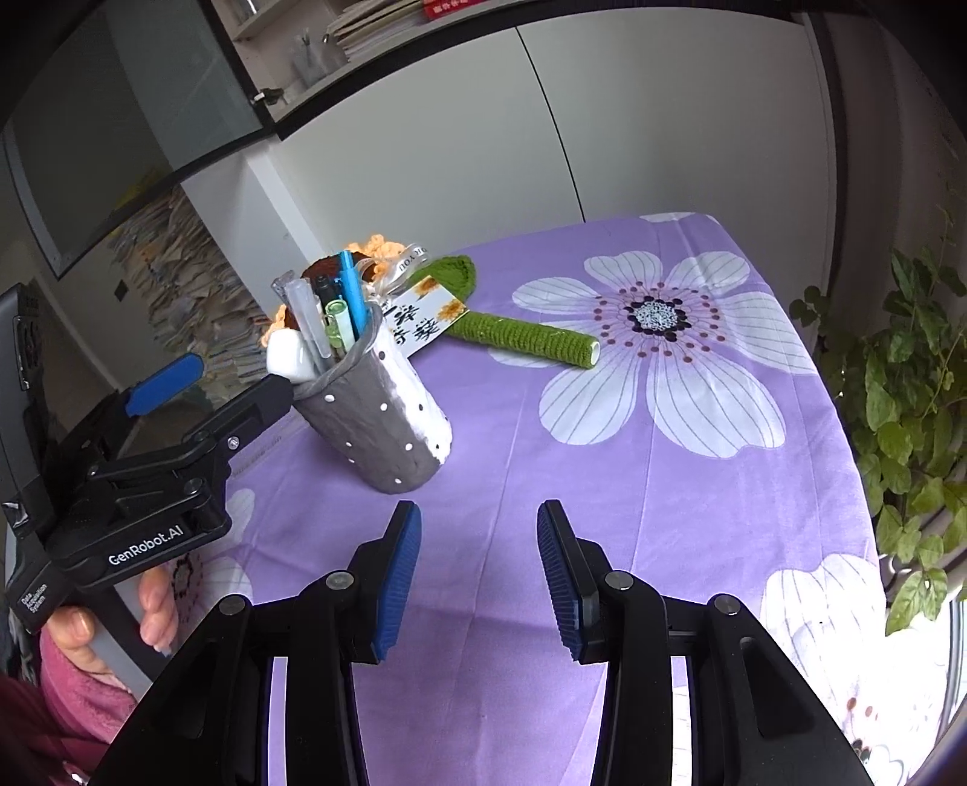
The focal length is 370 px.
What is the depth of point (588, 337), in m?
0.235
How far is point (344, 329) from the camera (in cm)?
16.2
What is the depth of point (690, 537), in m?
0.148
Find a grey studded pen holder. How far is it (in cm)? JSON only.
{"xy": [370, 405], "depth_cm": 18.3}
